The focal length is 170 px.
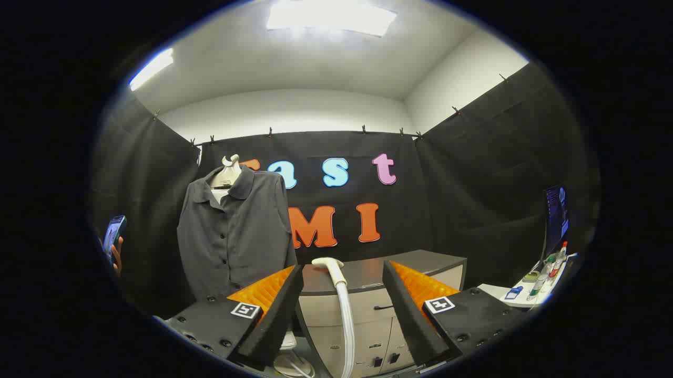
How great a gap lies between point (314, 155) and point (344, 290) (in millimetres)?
1169

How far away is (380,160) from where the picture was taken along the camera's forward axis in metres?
1.412

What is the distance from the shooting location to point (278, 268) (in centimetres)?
44.4

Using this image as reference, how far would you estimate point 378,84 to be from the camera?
2.201 metres

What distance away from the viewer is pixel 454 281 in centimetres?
40.6

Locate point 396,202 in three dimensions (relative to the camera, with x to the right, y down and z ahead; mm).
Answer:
(437, 65, 1335)

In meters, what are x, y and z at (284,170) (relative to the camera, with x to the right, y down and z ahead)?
(-0.430, -0.217, 1.237)

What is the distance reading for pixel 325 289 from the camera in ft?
1.320

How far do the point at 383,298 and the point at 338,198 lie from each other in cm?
93.1

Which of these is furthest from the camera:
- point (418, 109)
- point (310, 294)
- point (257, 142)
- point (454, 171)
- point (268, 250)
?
point (418, 109)

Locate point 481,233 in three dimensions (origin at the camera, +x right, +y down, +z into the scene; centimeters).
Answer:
(96.7, 29.7, 86.8)

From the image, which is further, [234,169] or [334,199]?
[334,199]

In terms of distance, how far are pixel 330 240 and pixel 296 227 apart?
259mm

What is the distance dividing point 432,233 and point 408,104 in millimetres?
2463

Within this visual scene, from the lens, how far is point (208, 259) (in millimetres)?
412

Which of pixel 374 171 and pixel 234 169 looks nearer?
pixel 234 169

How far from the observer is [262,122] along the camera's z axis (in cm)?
185.6

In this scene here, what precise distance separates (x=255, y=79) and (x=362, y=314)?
10.053 ft

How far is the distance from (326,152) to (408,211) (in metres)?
0.868

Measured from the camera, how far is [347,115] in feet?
7.097

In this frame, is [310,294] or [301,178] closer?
[310,294]

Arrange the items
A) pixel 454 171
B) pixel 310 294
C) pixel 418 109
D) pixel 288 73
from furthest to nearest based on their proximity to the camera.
pixel 418 109, pixel 288 73, pixel 454 171, pixel 310 294

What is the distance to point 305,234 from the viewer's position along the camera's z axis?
114.8 centimetres
